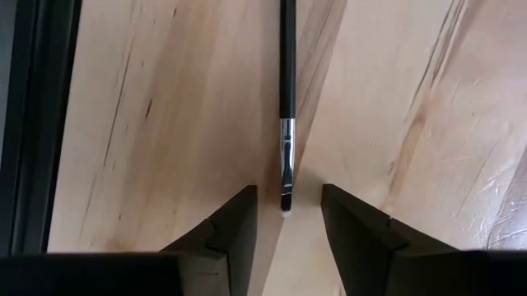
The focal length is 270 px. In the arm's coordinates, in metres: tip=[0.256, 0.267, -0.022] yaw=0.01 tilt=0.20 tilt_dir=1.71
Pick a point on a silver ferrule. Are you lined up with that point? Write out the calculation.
Silver ferrule: at (288, 122)
Spot straight below the gripper: (294, 192)
Gap right in the image ~ -0.004 m
Gap up in the image ~ 0.030 m
Image right, in the arm's axes = (cos(yaw), sin(yaw)) = (cos(0.01), sin(0.01)) = (1.000, 0.010)
Image up, in the arm's axes = (-sin(yaw), cos(yaw)) = (-0.010, 1.000)
Move = gap right * image right + gap up * image up = -0.004 * (1.000, 0.010) + 0.030 * (-0.010, 1.000) = (-0.004, 0.030) m
Goal = tip + move = (0.256, 0.267) + (-0.004, 0.030) = (0.252, 0.297) m
Distance to move = sqrt((-0.004)**2 + 0.030**2) = 0.030 m
Lined up (within 0.02 m)? 0.030 >= 0.02, so no
